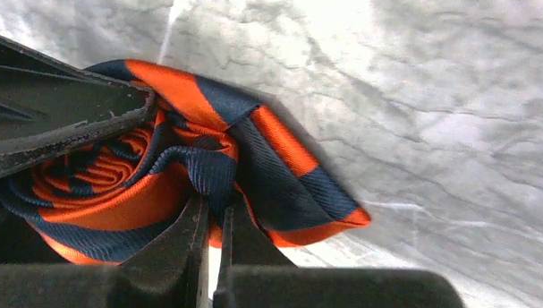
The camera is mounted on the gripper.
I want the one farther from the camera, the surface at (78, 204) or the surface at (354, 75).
The surface at (78, 204)
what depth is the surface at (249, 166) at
About 12.5 centimeters
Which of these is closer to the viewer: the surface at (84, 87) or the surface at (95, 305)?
The surface at (95, 305)
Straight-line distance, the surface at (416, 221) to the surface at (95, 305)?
About 9.6 centimeters
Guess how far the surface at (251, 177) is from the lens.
About 12.7 centimeters
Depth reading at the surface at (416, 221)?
About 11.0 centimeters
